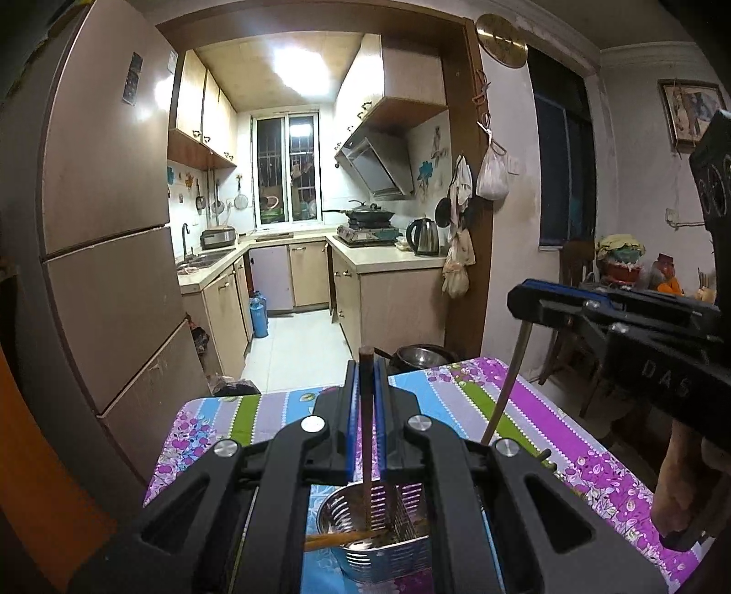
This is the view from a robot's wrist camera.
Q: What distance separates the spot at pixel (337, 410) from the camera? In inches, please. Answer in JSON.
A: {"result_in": 3.4}
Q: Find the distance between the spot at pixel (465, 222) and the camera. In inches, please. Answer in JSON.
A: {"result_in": 48.4}
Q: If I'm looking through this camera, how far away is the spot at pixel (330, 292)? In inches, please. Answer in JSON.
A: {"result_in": 107.9}
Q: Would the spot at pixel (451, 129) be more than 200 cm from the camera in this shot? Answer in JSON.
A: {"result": false}
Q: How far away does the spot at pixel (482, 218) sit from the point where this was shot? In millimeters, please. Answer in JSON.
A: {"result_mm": 1166}
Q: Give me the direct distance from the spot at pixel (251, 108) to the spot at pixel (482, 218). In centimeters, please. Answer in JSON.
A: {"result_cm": 272.6}
